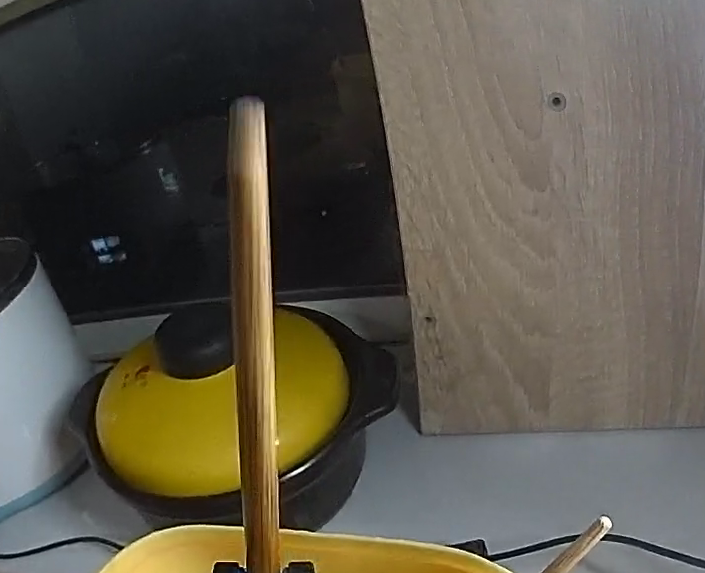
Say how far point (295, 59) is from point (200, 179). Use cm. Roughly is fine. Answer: 12
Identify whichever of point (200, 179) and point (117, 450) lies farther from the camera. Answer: point (200, 179)
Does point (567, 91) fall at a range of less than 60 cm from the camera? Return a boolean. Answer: True
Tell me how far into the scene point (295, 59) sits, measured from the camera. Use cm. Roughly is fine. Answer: 40
